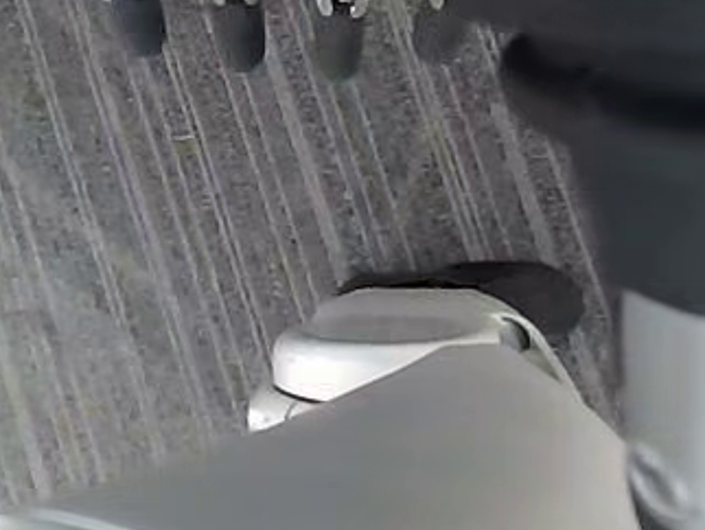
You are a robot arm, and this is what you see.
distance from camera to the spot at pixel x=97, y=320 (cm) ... 60.4
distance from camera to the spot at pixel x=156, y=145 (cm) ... 58.6
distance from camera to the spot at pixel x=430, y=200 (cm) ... 56.5
